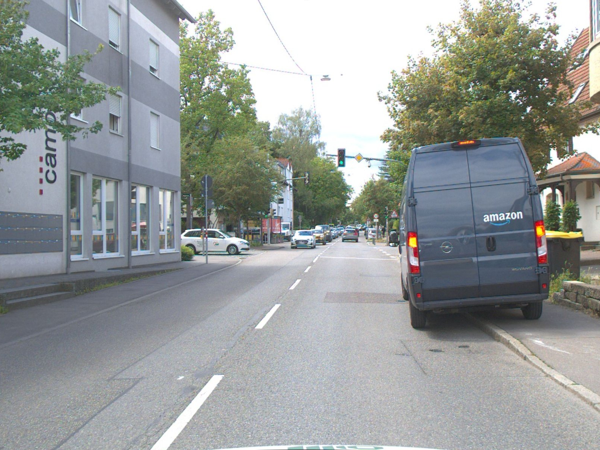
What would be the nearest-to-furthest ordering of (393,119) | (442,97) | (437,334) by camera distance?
(437,334)
(442,97)
(393,119)

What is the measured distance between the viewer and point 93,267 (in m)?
19.7

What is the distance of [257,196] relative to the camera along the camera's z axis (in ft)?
145

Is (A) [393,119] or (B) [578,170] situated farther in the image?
(B) [578,170]

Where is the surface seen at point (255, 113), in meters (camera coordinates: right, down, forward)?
(-3.97, -9.37, 53.45)

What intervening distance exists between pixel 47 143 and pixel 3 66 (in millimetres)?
7937

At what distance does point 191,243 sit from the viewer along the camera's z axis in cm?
3499

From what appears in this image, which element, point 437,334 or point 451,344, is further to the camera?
point 437,334

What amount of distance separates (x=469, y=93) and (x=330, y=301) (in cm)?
1052

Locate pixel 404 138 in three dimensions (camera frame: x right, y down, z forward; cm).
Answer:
(358, -281, 2067)

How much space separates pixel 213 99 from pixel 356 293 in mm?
39651

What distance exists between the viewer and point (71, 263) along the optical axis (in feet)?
59.5

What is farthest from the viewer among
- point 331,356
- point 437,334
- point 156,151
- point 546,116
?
point 156,151

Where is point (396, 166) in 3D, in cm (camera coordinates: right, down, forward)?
(577, -333, 3594)

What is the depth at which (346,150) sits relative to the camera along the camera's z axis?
35971 mm

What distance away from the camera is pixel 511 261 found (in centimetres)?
865

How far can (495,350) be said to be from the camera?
7828 millimetres

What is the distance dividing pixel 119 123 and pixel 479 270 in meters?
16.7

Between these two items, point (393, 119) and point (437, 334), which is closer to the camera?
point (437, 334)

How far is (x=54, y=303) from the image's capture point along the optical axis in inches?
528

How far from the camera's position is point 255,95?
5621 centimetres

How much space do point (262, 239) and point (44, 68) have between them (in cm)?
4518

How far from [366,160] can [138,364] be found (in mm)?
29779
